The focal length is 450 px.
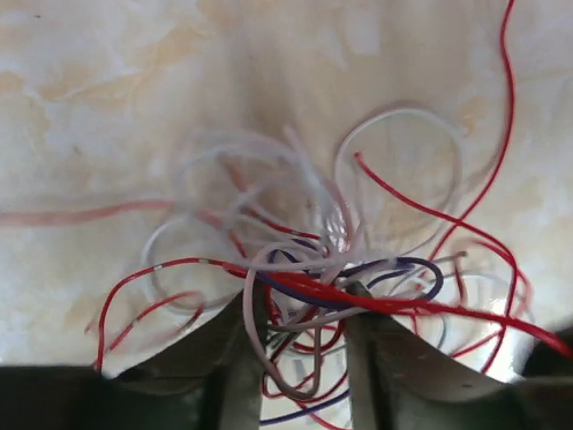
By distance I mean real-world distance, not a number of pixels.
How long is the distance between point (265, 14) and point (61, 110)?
6.8cm

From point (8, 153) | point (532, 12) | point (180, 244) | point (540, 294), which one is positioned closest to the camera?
point (8, 153)

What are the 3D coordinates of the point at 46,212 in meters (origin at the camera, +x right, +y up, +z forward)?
(-0.072, 0.001, 0.138)

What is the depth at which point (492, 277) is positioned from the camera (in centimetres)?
19.9

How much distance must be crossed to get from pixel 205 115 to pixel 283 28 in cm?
3.7

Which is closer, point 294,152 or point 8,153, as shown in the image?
point 8,153

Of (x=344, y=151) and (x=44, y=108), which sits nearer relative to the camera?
(x=44, y=108)

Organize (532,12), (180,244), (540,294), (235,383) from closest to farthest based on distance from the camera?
1. (235,383)
2. (180,244)
3. (532,12)
4. (540,294)

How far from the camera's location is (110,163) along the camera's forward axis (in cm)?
14.0

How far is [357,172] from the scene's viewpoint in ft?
0.544

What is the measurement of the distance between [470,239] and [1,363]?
180 millimetres

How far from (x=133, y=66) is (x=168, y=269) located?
0.065m

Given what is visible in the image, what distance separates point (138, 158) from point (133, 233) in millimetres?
24

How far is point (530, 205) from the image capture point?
0.196m

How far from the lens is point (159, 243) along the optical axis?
0.150m

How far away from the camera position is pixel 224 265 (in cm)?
15.8

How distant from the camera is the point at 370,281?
0.176m

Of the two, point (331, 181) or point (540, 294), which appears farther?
point (540, 294)

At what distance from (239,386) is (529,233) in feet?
0.546

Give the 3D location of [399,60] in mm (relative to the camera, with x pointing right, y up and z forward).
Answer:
(40, 55, 161)

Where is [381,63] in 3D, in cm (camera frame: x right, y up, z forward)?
(3.3, 5.3, 15.9)

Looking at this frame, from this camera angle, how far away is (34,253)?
139 millimetres

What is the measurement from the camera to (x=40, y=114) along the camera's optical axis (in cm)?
13.1
